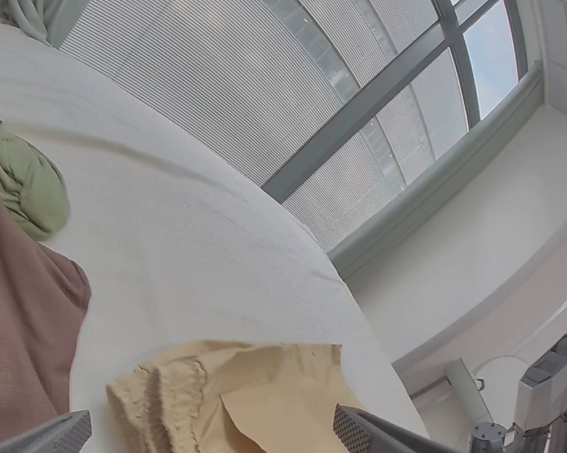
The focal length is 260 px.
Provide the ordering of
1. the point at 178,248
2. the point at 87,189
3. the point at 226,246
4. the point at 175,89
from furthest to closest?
the point at 175,89 → the point at 226,246 → the point at 178,248 → the point at 87,189

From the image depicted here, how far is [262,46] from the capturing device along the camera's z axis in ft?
3.752

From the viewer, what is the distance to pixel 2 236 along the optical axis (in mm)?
115

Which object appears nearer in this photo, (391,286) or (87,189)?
(87,189)

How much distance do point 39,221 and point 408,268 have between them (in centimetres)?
222.8

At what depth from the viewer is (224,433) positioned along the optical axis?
0.153 m

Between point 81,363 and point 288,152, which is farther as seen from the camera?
point 288,152

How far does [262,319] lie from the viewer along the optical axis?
392 mm

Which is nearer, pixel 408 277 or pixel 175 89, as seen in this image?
pixel 175 89

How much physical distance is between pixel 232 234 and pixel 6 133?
17.13 inches

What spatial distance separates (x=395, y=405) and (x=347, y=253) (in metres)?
1.356

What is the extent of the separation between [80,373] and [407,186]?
7.097 ft

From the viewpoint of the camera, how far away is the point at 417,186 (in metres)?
1.871

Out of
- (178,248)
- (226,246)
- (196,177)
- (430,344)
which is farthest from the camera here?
(430,344)

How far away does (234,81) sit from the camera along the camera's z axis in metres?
1.184

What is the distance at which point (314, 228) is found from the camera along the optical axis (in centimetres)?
188.6

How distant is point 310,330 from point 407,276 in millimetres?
1745

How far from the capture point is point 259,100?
130.5 centimetres

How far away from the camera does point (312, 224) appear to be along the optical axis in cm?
185.9

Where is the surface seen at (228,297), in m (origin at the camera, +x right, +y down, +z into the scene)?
(-0.076, 0.100, 0.354)

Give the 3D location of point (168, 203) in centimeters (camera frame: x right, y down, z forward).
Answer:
(-19.0, -4.5, 41.7)

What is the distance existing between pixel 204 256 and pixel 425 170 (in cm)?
195.3

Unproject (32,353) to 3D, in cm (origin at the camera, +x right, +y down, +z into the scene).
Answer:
(-14.6, 7.1, 9.4)
